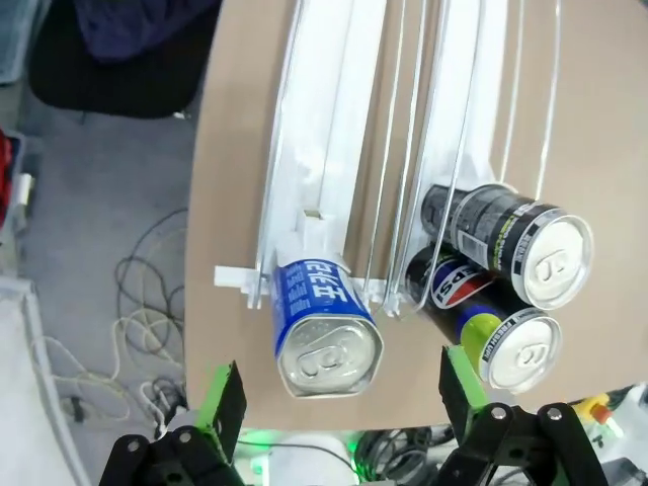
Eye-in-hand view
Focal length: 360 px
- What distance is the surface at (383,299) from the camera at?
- 318 mm
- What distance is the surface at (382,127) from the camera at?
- 275 mm
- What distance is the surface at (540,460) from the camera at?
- 84 mm
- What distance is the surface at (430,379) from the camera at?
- 369 mm
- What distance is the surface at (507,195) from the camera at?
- 205 mm
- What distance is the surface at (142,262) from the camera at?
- 1187 mm
